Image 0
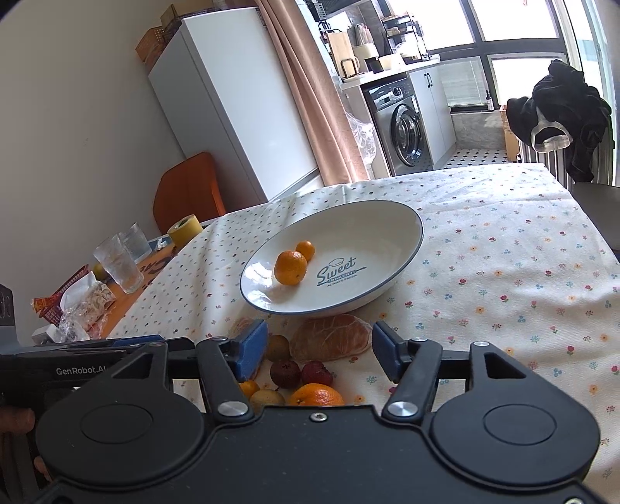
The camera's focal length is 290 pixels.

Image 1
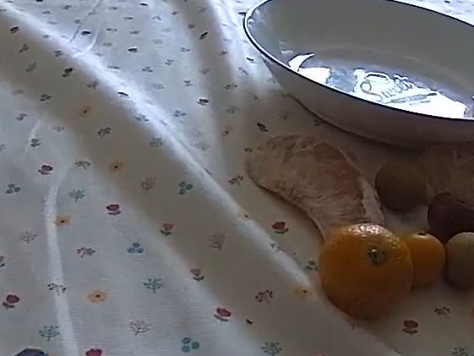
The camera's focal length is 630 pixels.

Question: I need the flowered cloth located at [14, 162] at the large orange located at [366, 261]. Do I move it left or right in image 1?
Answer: Right

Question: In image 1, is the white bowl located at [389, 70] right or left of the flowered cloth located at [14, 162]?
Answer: Right

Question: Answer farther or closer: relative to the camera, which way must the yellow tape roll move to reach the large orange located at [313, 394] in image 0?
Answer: Closer

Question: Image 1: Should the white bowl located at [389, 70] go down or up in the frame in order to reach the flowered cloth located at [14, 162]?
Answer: Down

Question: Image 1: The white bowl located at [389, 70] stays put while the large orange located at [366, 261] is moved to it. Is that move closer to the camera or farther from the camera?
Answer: Farther

